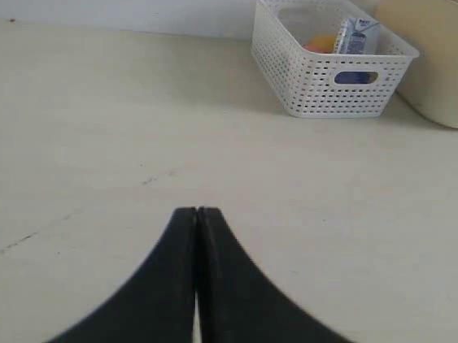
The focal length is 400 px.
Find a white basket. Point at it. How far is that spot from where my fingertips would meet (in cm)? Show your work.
Where the fingertips would meet: at (201, 236), depth ≈ 12.0 cm
White basket: at (299, 75), depth ≈ 46.1 cm
Ahead = object depth - fingertip depth = 46.1 - 12.0 = 34.1 cm
Right of the fingertips ≈ 11.7 cm
Down from the fingertips ≈ -9.5 cm
Distance = √(ahead² + right² + down²) = √(34.1² + 11.7² + (-9.5)²) = 37.3 cm
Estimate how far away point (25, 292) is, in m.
0.28
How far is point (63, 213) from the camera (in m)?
0.34
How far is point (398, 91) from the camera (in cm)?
56.5
